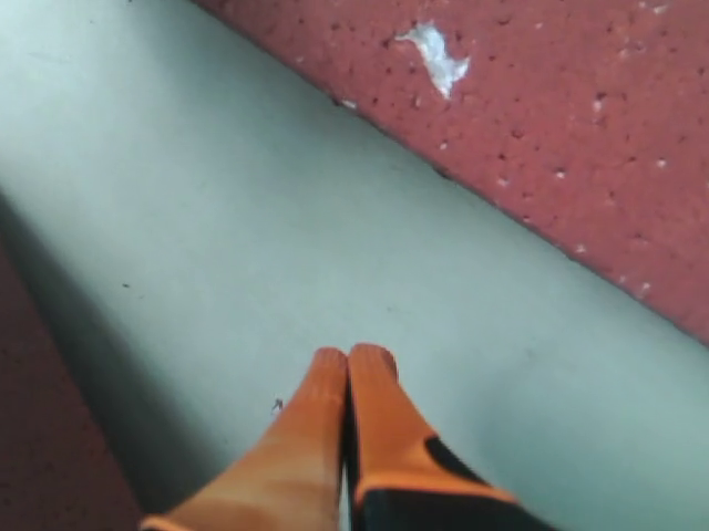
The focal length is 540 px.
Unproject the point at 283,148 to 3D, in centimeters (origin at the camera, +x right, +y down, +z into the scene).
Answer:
(-2.3, -3.1, 18.2)

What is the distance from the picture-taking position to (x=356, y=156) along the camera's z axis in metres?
0.18

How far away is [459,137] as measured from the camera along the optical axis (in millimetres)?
121

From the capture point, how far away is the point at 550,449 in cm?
17.3

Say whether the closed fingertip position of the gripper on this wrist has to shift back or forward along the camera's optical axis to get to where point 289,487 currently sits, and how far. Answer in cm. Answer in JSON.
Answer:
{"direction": "back", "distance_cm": 5.3}

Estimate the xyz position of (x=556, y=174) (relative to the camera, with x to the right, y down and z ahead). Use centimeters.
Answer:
(4.4, -1.5, 12.0)

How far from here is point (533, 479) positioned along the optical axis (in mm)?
175

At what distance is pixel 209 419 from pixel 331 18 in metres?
0.14

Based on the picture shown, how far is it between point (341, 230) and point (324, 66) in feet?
0.22

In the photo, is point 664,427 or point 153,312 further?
point 153,312

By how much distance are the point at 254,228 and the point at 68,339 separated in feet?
0.28

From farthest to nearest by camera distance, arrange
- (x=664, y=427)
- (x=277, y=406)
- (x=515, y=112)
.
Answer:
1. (x=277, y=406)
2. (x=664, y=427)
3. (x=515, y=112)

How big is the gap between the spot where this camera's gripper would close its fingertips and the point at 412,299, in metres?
0.06

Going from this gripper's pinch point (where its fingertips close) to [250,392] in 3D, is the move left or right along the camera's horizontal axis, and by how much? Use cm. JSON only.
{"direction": "left", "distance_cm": 3.5}

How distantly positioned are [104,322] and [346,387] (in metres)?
0.14

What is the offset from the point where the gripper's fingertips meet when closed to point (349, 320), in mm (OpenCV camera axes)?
(-1, -6, 62)

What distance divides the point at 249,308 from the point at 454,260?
72 millimetres

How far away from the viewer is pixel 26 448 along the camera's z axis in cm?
14.4

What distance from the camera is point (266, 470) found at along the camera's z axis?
0.232 feet

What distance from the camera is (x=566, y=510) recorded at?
173 mm

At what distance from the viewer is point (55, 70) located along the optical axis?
19.7cm

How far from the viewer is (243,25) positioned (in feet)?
0.43

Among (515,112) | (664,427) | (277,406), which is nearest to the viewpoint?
(515,112)

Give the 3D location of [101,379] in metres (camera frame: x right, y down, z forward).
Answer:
(-0.093, 0.051, 0.203)

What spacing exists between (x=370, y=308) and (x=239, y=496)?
118mm

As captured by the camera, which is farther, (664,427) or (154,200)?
(154,200)

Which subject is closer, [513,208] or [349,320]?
[513,208]
